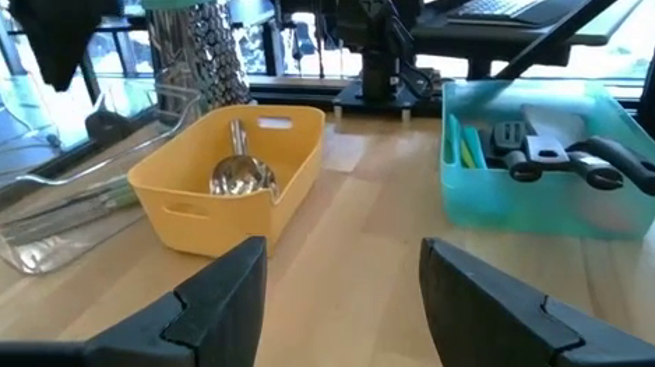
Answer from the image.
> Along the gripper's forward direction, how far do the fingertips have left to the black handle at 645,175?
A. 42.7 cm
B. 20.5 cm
B.
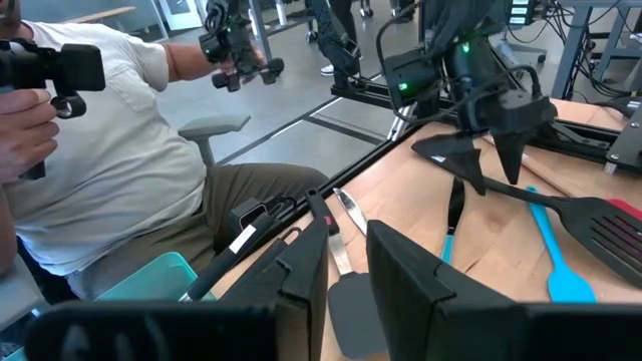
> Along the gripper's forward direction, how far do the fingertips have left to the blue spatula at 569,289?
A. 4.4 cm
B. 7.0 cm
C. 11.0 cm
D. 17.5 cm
D.
